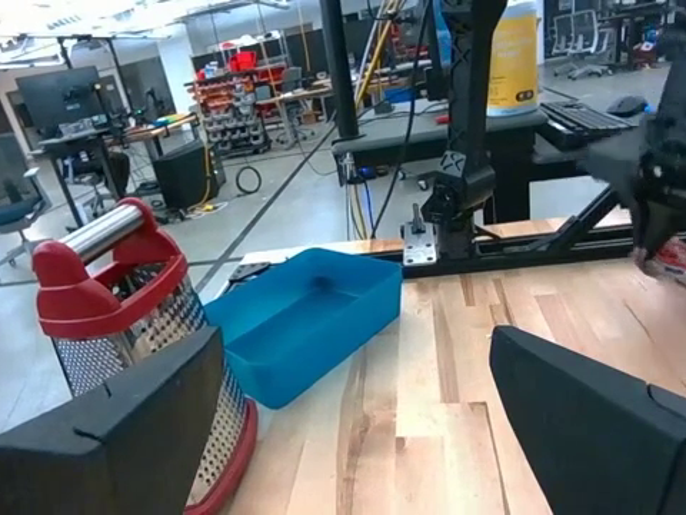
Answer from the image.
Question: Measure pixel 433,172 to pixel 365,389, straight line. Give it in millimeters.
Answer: approximately 324 millimeters

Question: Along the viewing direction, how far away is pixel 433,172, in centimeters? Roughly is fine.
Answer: approximately 66 centimeters

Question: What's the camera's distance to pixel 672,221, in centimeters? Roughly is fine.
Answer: approximately 46 centimeters

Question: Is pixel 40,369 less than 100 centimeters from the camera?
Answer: no

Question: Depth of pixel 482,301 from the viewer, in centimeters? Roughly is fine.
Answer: approximately 63 centimeters

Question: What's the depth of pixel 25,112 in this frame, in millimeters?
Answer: approximately 3451 millimeters

